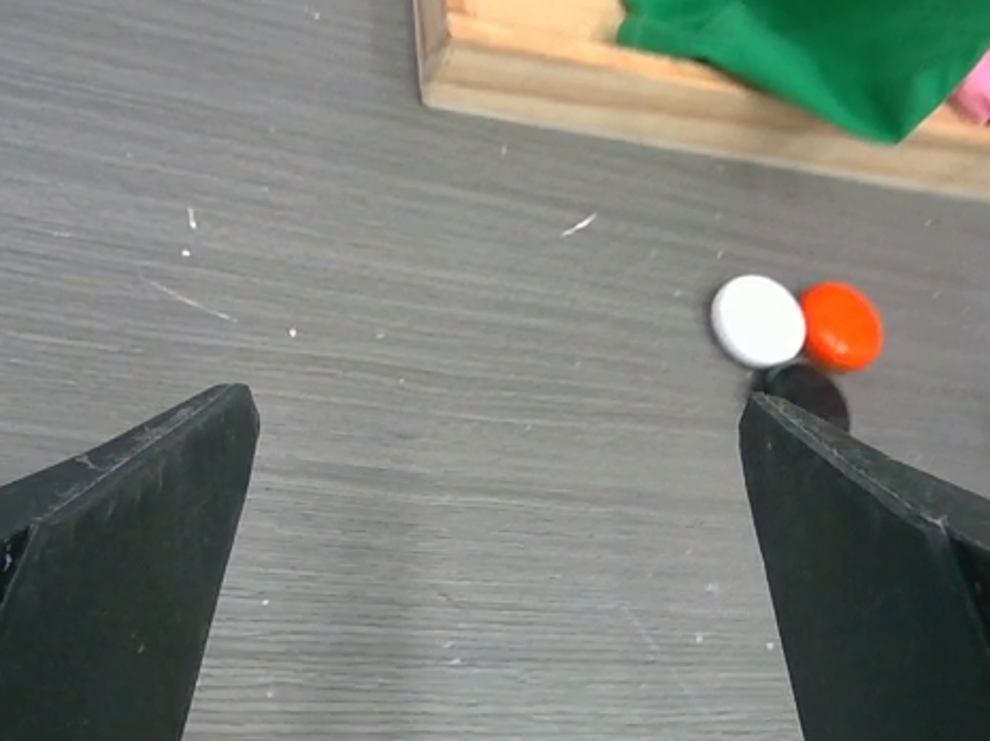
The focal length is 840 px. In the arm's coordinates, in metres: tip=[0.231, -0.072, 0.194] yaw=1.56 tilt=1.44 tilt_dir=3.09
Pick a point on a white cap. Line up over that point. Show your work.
White cap: at (754, 311)
Where the gripper would land: (321, 615)
Error right in the picture ≈ 0.193 m
Error up in the picture ≈ 0.158 m
Picture right, in the arm's axes = (cos(yaw), sin(yaw)) = (cos(1.56), sin(1.56)) = (0.011, 1.000)
Picture up, in the arm's axes = (-sin(yaw), cos(yaw)) = (-1.000, 0.011)
Move = error right * picture right + error up * picture up = 0.193 * (0.011, 1.000) + 0.158 * (-1.000, 0.011) = (-0.156, 0.195) m
New position = tip + move = (0.231, -0.072) + (-0.156, 0.195) = (0.075, 0.123) m
Distance to move = sqrt((-0.156)^2 + 0.195^2) = 0.250 m
Lined up to begin with (within 0.02 m)? 0.250 >= 0.02, so no
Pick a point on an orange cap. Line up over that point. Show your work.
Orange cap: at (844, 333)
Where the gripper would land: (321, 615)
Error right in the picture ≈ 0.243 m
Error up in the picture ≈ 0.154 m
Picture right, in the arm's axes = (cos(yaw), sin(yaw)) = (cos(1.56), sin(1.56)) = (0.011, 1.000)
Picture up, in the arm's axes = (-sin(yaw), cos(yaw)) = (-1.000, 0.011)
Move = error right * picture right + error up * picture up = 0.243 * (0.011, 1.000) + 0.154 * (-1.000, 0.011) = (-0.151, 0.245) m
New position = tip + move = (0.231, -0.072) + (-0.151, 0.245) = (0.080, 0.173) m
Distance to move = sqrt((-0.151)^2 + 0.245^2) = 0.288 m
Lined up to begin with (within 0.02 m)? 0.288 >= 0.02, so no
